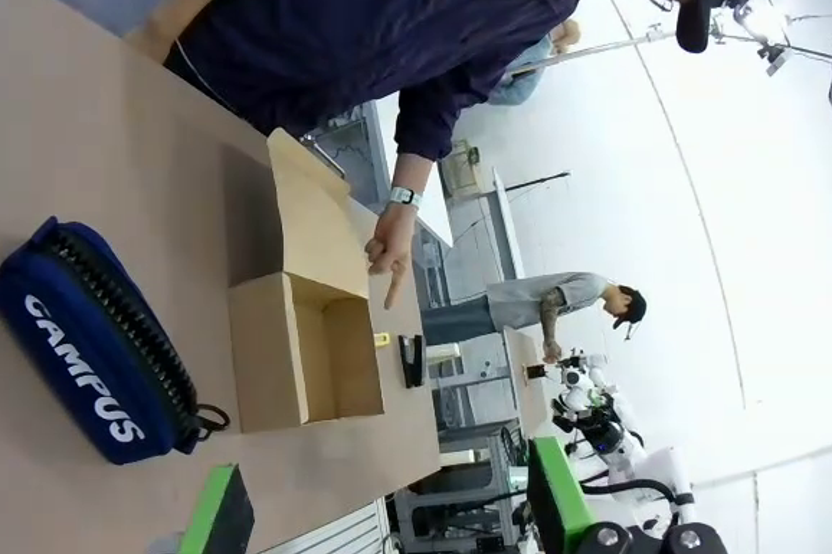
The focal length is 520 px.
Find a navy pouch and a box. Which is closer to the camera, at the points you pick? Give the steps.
Navy pouch: at (65, 295), depth ≈ 31.5 cm
Box: at (282, 312), depth ≈ 59.1 cm
Compare the depths: 31.5 < 59.1
Answer: navy pouch
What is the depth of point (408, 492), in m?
2.84
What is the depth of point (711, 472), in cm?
350.6
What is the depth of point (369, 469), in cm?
88.1
